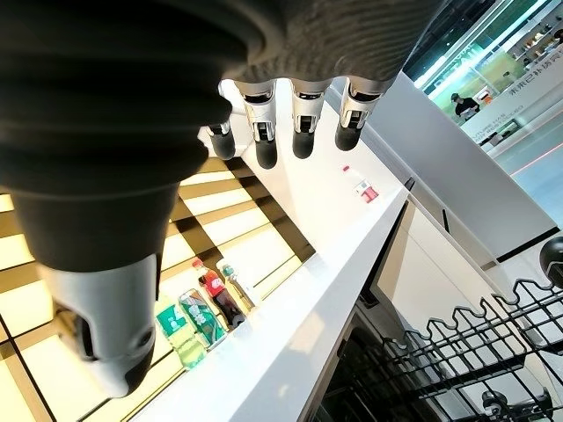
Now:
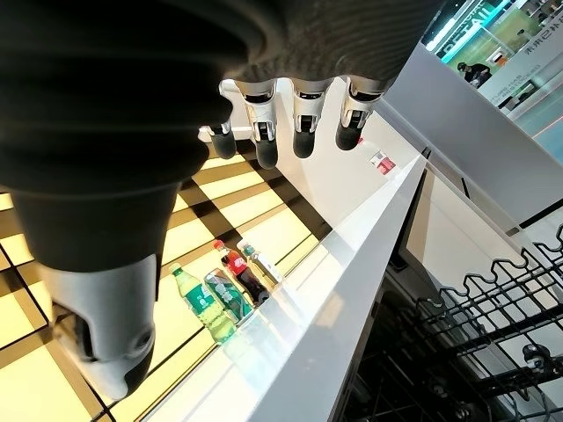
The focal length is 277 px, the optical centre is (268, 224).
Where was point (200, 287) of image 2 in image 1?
[172, 309]
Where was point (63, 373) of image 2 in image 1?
[20, 391]
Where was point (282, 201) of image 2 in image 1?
[268, 220]
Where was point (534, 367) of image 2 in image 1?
[491, 415]
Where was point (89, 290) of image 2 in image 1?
on the gripper
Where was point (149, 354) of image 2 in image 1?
on the gripper
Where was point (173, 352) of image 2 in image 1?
hidden
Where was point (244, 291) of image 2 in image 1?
[219, 314]
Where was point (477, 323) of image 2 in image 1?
[438, 367]
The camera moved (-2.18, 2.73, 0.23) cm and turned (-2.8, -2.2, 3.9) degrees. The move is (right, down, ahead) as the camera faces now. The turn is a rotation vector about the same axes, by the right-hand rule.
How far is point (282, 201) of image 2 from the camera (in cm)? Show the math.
Same point in image 1: (268, 220)
Lens distortion: small
Without the rotation = (268, 220) rotated by (2.8, 2.2, -3.9) degrees = (278, 206)
Shift in y = 206 - 201 = 5 px, too small to triangulate
Estimated depth: about 141.2 cm
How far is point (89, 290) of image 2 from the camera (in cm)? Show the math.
Same point in image 1: it moves with the camera, so can't triangulate
Estimated depth: about 6.3 cm
